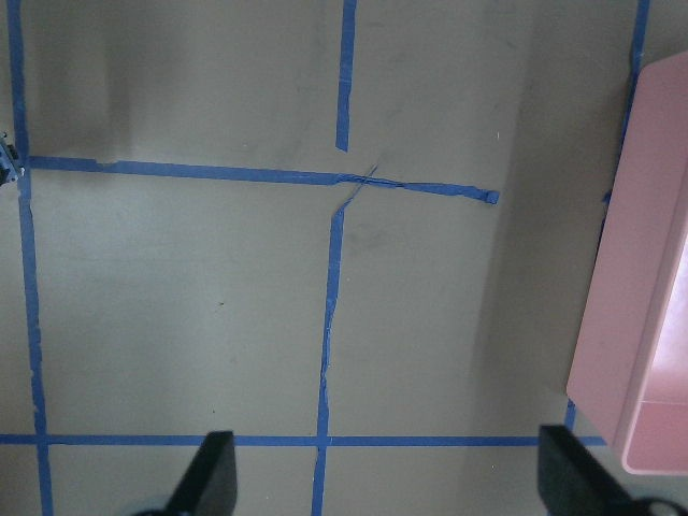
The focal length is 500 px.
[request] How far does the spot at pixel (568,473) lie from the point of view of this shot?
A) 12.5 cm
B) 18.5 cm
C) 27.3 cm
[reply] A)
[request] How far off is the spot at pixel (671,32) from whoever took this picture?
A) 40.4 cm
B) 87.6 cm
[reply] A)
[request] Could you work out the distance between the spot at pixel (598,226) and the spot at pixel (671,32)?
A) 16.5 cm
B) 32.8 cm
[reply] A)
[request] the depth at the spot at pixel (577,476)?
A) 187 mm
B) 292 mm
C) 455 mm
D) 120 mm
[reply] D)
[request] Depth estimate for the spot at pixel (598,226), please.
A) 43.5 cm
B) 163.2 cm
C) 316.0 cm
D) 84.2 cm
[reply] A)
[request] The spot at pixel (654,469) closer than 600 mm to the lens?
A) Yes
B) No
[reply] A)
